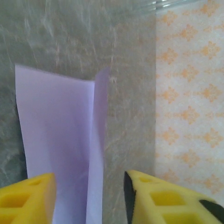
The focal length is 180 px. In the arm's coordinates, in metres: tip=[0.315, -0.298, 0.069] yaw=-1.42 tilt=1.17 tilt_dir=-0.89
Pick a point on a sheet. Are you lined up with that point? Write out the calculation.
Sheet: pixel (59, 140)
Spot straight below the gripper: (16, 167)
Gap right in the image ≈ 0.042 m
Gap up in the image ≈ 0.013 m
Image right, in the arm's axes = (cos(yaw), sin(yaw)) = (cos(-1.42), sin(-1.42)) = (0.150, -0.989)
Image up, in the arm's axes = (-sin(yaw), cos(yaw)) = (0.989, 0.150)
Move = gap right · image right + gap up · image up = 0.042 · (0.150, -0.989) + 0.013 · (0.989, 0.150) = (0.019, -0.040) m
New position = tip + move = (0.315, -0.298) + (0.019, -0.040) = (0.334, -0.338) m
Distance to move = √(0.019² + (-0.040)²) = 0.044 m
Lined up (within 0.02 m)? 0.044 ≥ 0.02, so no
